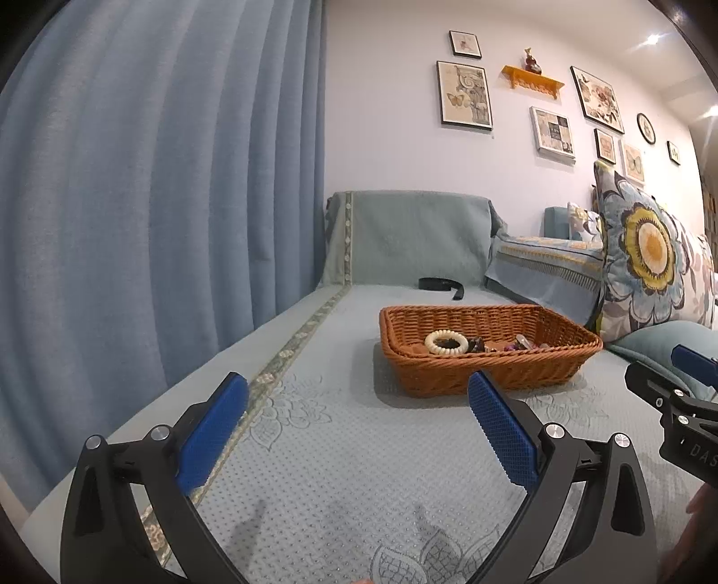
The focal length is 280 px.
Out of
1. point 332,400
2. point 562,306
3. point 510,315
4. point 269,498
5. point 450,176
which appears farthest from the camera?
point 450,176

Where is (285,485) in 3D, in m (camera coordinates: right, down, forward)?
(-0.055, 0.142, 0.167)

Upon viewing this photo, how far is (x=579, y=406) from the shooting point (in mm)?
223

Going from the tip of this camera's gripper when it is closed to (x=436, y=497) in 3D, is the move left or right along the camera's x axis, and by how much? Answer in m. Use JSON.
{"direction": "right", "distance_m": 0.056}

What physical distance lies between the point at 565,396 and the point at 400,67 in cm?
174.7

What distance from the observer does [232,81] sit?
48.4 centimetres

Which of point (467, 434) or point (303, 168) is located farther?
point (303, 168)

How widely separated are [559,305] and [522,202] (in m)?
0.972

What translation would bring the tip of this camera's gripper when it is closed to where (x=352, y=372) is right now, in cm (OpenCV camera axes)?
(-0.9, 6.5, 22.6)

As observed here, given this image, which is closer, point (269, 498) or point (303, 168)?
point (269, 498)

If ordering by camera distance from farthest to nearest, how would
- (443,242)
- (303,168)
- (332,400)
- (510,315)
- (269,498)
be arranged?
1. (443,242)
2. (303,168)
3. (510,315)
4. (332,400)
5. (269,498)

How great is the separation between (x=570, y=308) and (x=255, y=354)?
71.4 cm

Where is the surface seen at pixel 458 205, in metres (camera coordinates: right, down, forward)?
(0.477, -0.433, 1.205)

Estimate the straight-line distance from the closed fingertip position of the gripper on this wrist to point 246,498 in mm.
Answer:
141

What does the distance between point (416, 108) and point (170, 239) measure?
1.429 m

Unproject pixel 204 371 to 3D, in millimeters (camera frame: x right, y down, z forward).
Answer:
(-240, 115, 370)

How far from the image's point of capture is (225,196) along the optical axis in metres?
0.573

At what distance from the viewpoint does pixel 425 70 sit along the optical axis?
1.180m

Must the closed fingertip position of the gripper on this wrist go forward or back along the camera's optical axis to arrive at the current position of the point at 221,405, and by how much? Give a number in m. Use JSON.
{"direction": "back", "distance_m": 0.045}

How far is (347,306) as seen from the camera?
0.748m

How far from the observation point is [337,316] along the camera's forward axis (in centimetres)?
64.4

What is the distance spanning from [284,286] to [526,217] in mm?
1325

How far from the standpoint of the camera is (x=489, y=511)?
0.132 m

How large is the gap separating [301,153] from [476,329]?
1025mm

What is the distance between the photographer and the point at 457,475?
0.172 metres

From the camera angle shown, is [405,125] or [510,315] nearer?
[510,315]

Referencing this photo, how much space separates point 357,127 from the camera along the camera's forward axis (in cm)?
131.1
